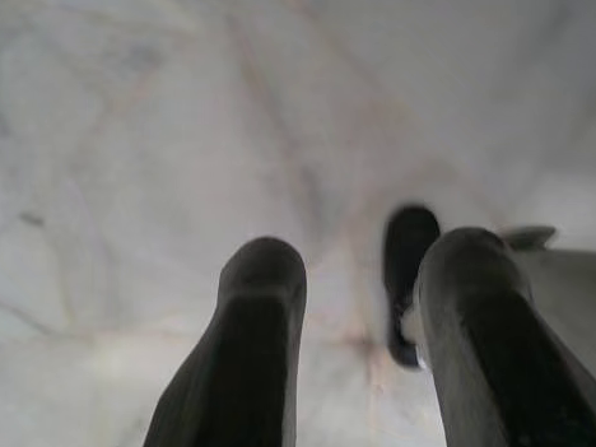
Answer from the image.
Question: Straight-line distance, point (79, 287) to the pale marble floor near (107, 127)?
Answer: around 196mm

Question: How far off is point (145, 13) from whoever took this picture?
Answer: around 612mm

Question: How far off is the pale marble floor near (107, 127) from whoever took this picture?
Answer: around 629mm

